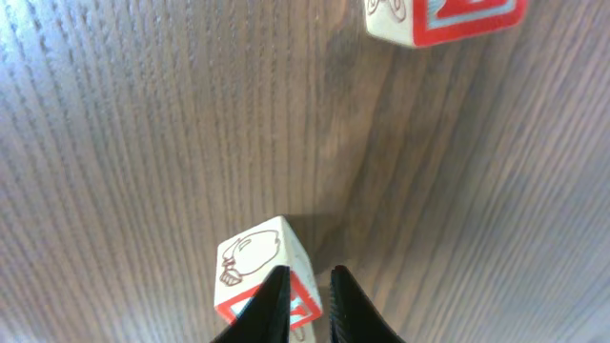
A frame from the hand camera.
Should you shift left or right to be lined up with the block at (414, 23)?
right
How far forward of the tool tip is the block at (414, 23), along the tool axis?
roughly 0.8 cm
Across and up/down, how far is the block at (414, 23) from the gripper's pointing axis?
2.5 cm right, 7.2 cm up
